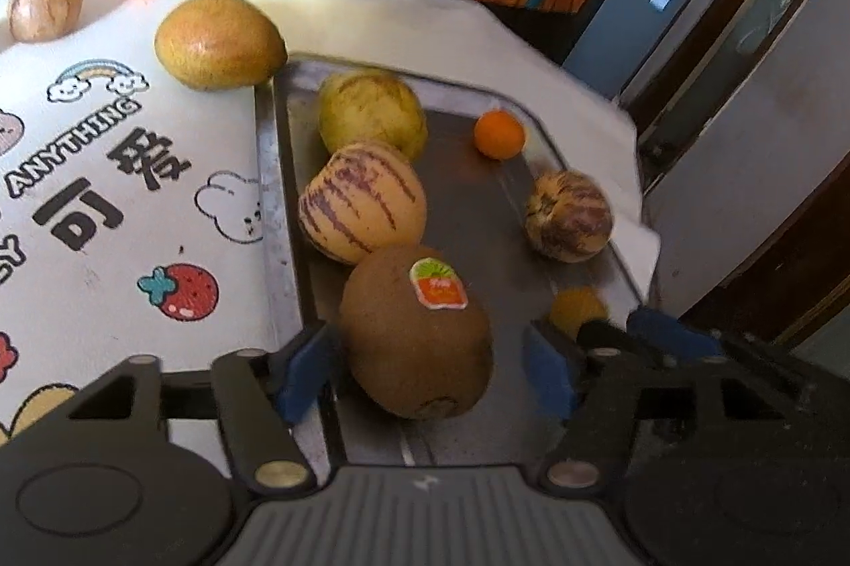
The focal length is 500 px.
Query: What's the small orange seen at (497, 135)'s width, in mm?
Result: Best guess: 34 mm.
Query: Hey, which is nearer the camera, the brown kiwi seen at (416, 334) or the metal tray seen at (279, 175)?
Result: The closer one is the brown kiwi.
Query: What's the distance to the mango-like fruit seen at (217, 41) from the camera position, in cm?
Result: Depth: 21.9 cm.
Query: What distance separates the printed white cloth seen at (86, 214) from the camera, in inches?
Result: The printed white cloth seen at (86, 214) sits about 6.6 in away.
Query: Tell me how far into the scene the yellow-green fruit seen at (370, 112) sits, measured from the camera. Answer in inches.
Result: Estimated at 8.9 in.
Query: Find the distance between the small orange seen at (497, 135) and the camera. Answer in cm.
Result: Somewhere near 30.9 cm.
